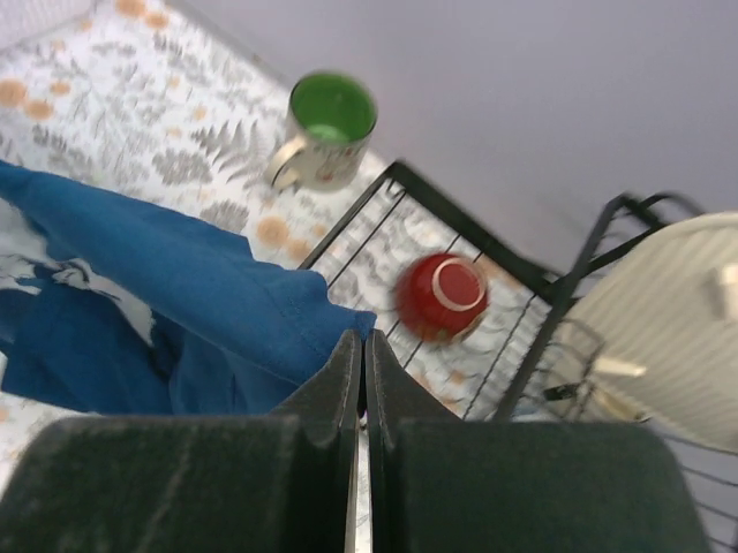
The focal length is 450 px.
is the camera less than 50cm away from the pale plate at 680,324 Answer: Yes.
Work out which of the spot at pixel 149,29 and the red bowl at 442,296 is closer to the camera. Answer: Comparing the spot at pixel 149,29 and the red bowl at 442,296, the smaller distance from the camera belongs to the red bowl at 442,296.
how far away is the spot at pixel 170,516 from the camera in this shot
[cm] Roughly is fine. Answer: Along the camera's viewing axis, the spot at pixel 170,516 is 3cm out.
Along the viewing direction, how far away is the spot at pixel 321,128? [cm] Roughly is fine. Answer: Along the camera's viewing axis, the spot at pixel 321,128 is 55cm out.
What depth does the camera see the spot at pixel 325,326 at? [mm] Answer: From the lens, the spot at pixel 325,326 is about 163mm away.
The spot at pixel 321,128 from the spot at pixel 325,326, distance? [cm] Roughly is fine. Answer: A string stretched from the spot at pixel 321,128 to the spot at pixel 325,326 would measure 44cm.
